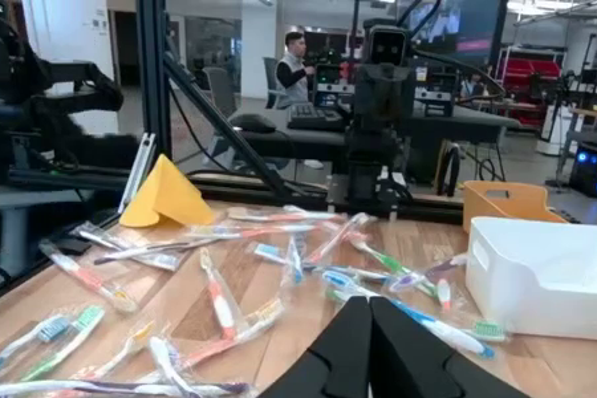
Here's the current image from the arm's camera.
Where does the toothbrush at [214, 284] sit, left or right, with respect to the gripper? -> Left.
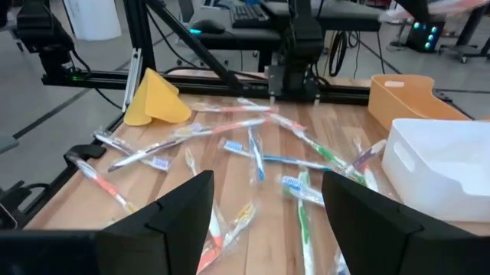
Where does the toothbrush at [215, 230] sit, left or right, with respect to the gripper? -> Left.
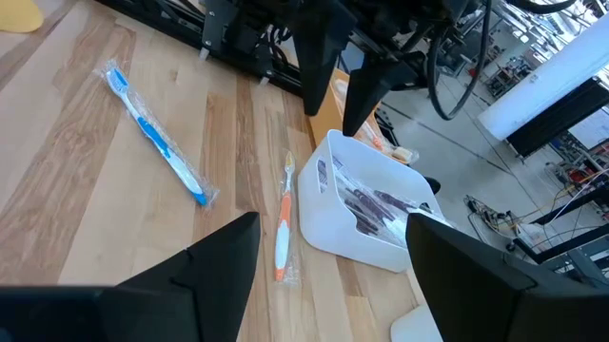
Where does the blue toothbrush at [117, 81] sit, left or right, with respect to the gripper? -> Left.
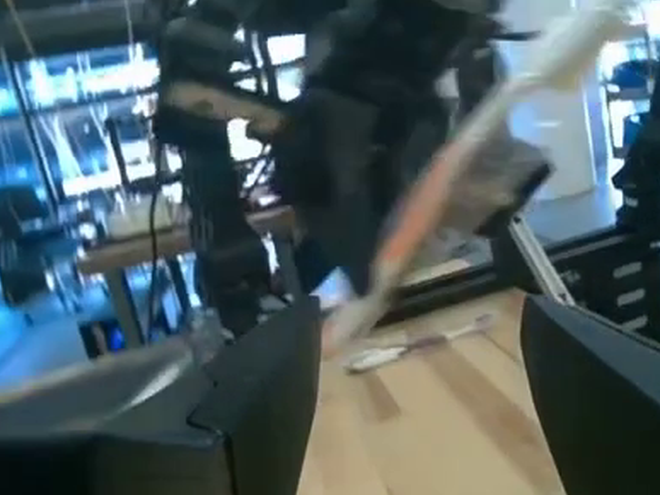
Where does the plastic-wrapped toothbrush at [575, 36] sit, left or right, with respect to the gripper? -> Right.
